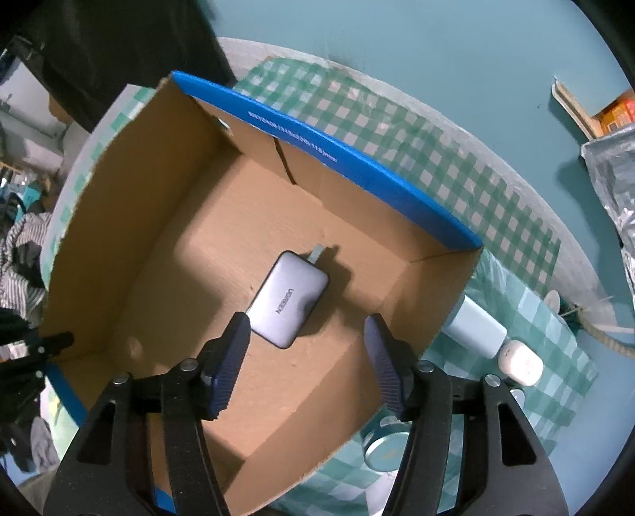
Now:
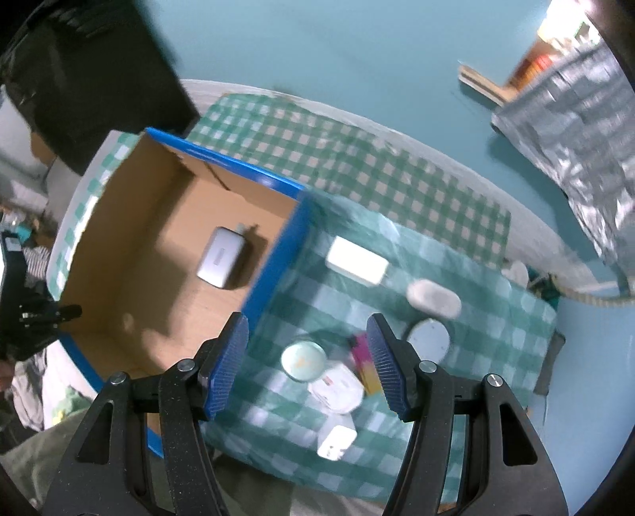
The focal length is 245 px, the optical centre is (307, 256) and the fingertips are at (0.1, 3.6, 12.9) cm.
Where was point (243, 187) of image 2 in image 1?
[323, 185]
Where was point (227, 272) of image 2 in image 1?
[293, 324]
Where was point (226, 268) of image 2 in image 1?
[292, 319]
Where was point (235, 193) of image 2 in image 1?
[306, 192]
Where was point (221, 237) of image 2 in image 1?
[288, 269]
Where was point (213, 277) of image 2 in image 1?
[273, 331]
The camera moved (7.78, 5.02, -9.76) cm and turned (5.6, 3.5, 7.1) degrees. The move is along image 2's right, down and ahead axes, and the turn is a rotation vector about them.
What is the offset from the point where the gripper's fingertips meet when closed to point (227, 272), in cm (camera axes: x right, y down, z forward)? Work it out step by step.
Match in image 1: (293, 324)
Lens distortion: small
Without the rotation = (293, 324) rotated by (-5.6, -3.5, -7.1) degrees = (288, 353)
Parallax in y = 353 - 272 = 81 px
Pixels from centre = 353 - 256 = 97 px
Depth = (focal length * move down - pixels from centre * move ahead) / parallax = (245 * 5.02 - 97 * (-9.76)) / 81 = (1229.9 - (-946.72)) / 81 = 2176.62 / 81 = 26.9 cm
Right of the camera ≈ -9.2 cm
Down from the camera ≈ 1.8 cm
From the fingertips = (right, down, depth) - fingertips = (-9.2, 1.8, 26.9) - (0.1, 3.6, 12.9) = (-9.3, -1.8, 14.0) cm
Would closing now pinch that exact spot? no
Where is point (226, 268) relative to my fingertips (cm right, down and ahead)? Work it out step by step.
Match in image 1: (292, 319)
Lens distortion: small
Without the rotation = (292, 319) rotated by (-5.6, -3.5, -7.1) degrees = (286, 348)
Parallax in y = 348 - 268 = 80 px
Pixels from centre = 348 - 256 = 92 px
Depth = (focal length * move down - pixels from centre * move ahead) / parallax = (245 * 5.02 - 92 * (-9.76)) / 80 = (1229.9 - (-897.92)) / 80 = 2127.82 / 80 = 26.6 cm
Right of the camera ≈ -9.2 cm
Down from the camera ≈ 1.3 cm
From the fingertips = (right, down, depth) - fingertips = (-9.2, 1.3, 26.6) - (0.1, 3.6, 12.9) = (-9.3, -2.3, 13.7) cm
Would closing now pinch that exact spot? no
